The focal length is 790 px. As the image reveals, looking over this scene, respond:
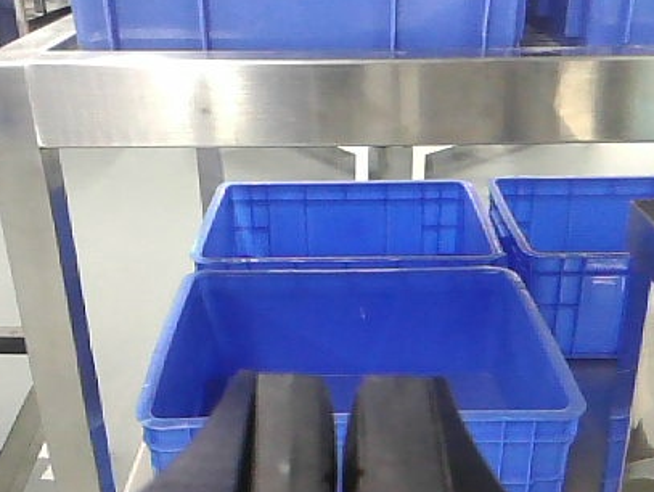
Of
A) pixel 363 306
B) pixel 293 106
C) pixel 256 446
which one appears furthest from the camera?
pixel 363 306

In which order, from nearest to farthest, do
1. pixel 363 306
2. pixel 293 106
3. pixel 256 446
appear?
pixel 256 446, pixel 293 106, pixel 363 306

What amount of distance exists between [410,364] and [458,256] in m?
0.16

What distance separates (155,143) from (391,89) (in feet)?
0.55

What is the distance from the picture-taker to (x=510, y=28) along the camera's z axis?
583 mm

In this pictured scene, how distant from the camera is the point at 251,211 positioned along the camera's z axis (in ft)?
4.48

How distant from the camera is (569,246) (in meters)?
1.37

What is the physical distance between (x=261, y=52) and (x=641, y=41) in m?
0.28

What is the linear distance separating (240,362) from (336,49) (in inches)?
22.73

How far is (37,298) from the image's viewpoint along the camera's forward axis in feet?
1.98

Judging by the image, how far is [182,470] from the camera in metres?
0.09

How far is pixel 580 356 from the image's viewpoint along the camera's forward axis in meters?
1.16

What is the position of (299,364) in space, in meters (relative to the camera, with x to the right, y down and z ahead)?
(-0.037, 0.159, 1.067)

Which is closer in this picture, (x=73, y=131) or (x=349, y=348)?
(x=73, y=131)

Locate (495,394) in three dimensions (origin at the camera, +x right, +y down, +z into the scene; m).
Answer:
(0.219, 0.193, 1.034)

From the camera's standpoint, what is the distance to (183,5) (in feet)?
1.90

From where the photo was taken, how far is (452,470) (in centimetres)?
9.1

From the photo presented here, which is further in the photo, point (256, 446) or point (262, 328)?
point (262, 328)

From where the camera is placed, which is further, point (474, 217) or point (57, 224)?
point (474, 217)

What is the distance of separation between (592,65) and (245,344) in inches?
25.55

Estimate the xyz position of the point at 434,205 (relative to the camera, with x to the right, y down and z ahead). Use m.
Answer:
(0.184, -0.070, 1.362)

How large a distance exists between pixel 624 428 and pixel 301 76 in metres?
0.39

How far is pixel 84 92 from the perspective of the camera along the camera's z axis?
21.23 inches
